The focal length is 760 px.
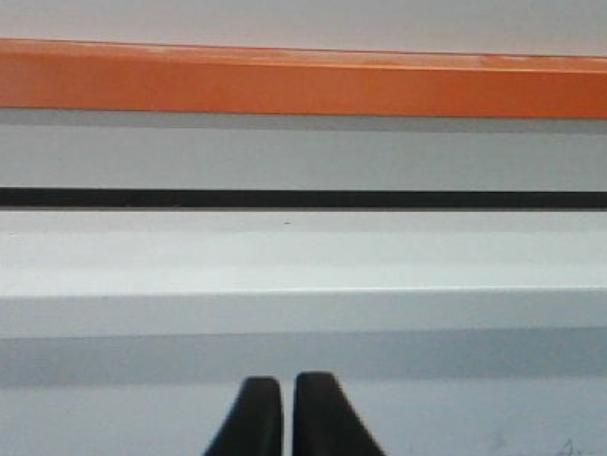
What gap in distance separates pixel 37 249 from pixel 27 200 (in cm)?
4.5

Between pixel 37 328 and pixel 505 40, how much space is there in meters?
0.223

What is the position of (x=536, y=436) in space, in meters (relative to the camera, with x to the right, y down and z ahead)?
(0.108, 0.097, 0.360)

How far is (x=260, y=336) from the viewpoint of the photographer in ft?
1.024

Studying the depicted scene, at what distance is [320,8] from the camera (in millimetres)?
309

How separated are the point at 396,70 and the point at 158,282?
0.125m

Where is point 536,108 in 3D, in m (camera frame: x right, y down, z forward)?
(0.097, -0.050, 0.323)

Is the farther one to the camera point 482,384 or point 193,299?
point 482,384

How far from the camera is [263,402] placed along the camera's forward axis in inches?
4.13

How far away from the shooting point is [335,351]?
0.323 metres

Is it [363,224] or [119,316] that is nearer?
[119,316]

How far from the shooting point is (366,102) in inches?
12.22

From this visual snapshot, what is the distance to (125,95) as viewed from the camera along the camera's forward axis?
0.298m

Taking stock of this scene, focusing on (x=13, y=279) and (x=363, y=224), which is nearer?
(x=13, y=279)

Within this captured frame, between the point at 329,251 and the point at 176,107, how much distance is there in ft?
0.278

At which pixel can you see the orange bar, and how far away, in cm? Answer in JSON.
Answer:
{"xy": [306, 74], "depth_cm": 30.2}

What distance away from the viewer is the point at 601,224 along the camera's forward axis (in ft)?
1.158

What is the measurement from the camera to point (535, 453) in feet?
1.194
